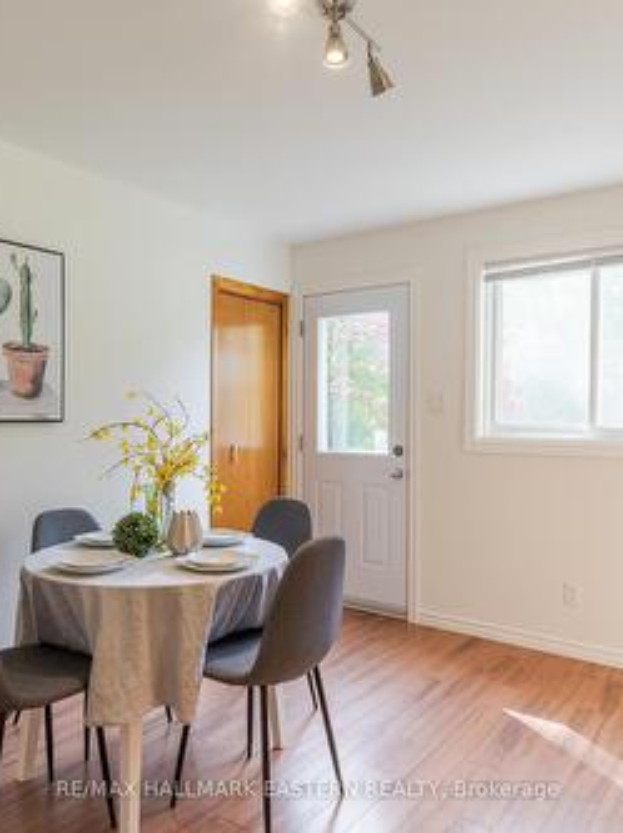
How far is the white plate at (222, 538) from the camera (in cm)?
249.6
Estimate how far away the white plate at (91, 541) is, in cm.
240.8
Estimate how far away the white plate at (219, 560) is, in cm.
207.0
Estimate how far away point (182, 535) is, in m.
2.25
